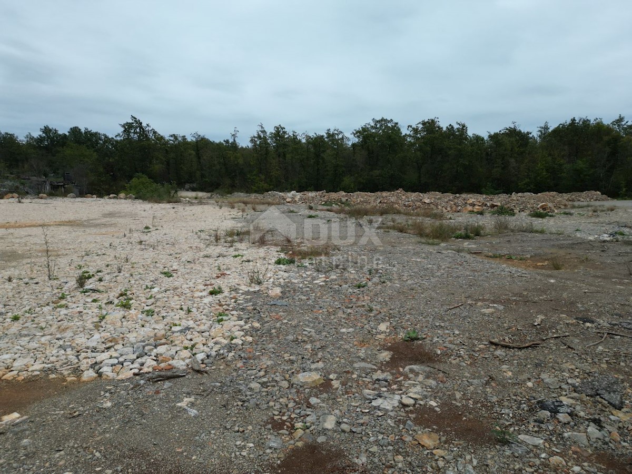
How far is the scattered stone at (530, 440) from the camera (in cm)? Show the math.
Endpoints: (518, 436), (543, 442)
True size ~ 19.9 cm
Apparent size = sqrt((543 - 518)**2 + (442 - 436)**2) = 26 px
Focal length ~ 360 px
Depth = focal length * true size / apparent size = 360 * 19.9 / 26 = 275.5 cm
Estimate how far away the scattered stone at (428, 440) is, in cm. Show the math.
Endpoints: (414, 438), (439, 438)
True size ~ 19.4 cm
Apparent size = 439 - 414 = 25 px
Depth = focal length * true size / apparent size = 360 * 19.4 / 25 = 279.4 cm
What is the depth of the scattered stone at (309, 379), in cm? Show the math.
Endpoints: (292, 379), (323, 380)
True size ~ 32.5 cm
Apparent size = sqrt((323 - 292)**2 + (380 - 379)**2) = 31 px
Depth = focal length * true size / apparent size = 360 * 32.5 / 31 = 377.4 cm
